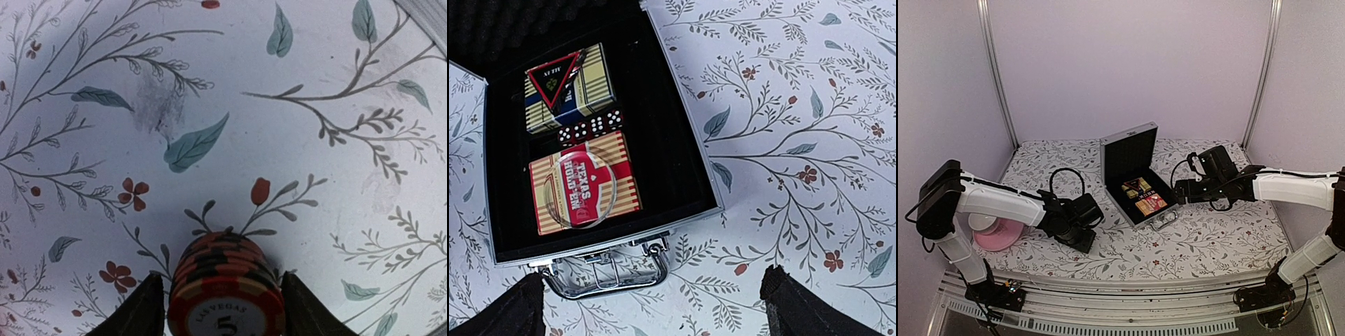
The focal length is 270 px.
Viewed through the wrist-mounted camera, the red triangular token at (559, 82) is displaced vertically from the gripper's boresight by 4.6 cm up.
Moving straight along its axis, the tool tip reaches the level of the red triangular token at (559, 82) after 17.1 cm.
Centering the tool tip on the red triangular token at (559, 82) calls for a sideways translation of 8.4 cm to the left.
